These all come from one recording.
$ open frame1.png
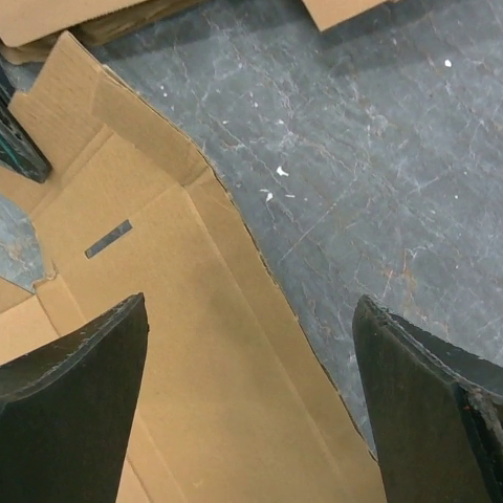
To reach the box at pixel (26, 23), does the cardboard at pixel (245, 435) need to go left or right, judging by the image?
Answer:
left
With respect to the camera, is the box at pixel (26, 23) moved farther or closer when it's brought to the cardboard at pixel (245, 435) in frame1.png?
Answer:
closer
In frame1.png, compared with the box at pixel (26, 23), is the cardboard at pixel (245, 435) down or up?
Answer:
down
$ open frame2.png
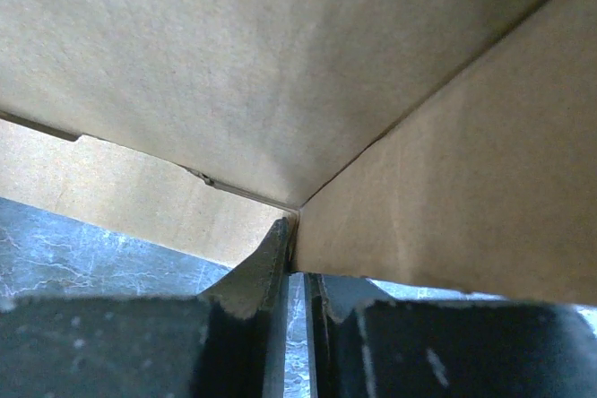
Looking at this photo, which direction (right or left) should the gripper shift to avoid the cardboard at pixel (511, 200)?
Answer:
left
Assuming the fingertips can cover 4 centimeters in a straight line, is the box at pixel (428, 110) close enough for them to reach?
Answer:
No.
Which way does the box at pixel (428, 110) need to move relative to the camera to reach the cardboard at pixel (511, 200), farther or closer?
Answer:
closer
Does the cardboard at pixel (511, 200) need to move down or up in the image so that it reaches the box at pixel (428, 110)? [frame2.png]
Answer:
up
